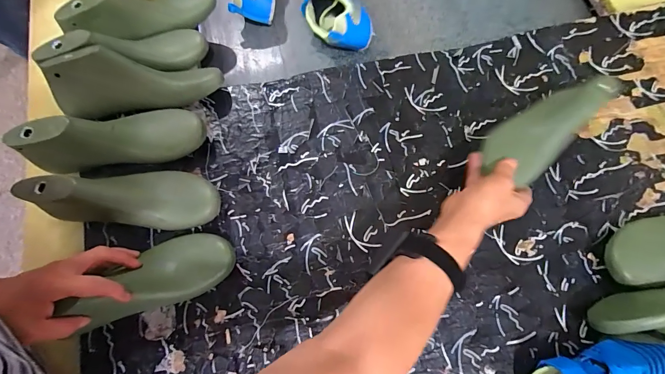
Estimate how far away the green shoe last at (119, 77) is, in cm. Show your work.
Endpoints: (52, 94), (220, 70)
True size ≈ 24.8 cm
Size in pixels = √((220 - 52)² + (94 - 70)²) = 170 px
Focal length ≈ 340 px
Depth = focal length · true size / size in pixels = 340 · 24.8 / 170 = 49.6 cm
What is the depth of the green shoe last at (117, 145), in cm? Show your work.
Endpoints: (2, 142), (205, 129)
True size ≈ 27.8 cm
Size in pixels = √((205 - 2)² + (142 - 129)²) = 203 px
Depth = focal length · true size / size in pixels = 340 · 27.8 / 203 = 46.6 cm
